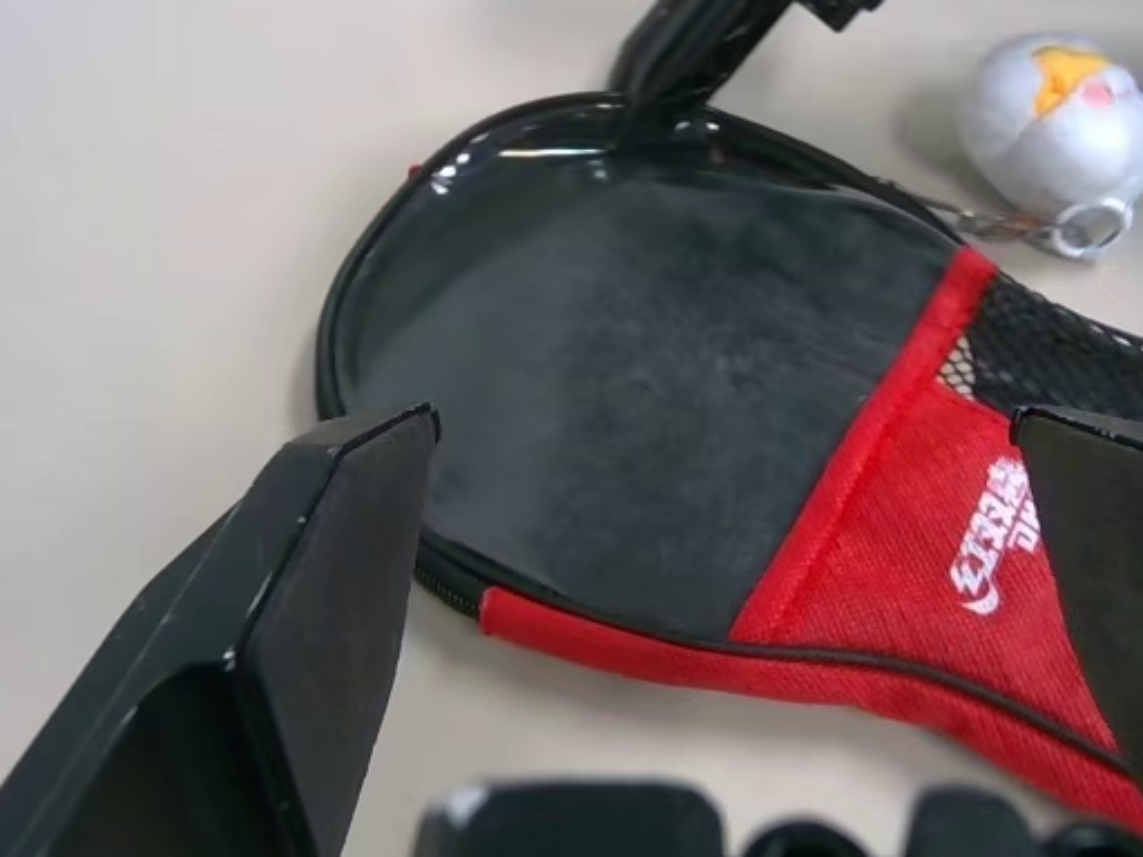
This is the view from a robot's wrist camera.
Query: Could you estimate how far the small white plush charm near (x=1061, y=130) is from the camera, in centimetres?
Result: Depth: 25.1 centimetres.
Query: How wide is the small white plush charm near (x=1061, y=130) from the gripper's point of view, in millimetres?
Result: Somewhere near 63 millimetres.
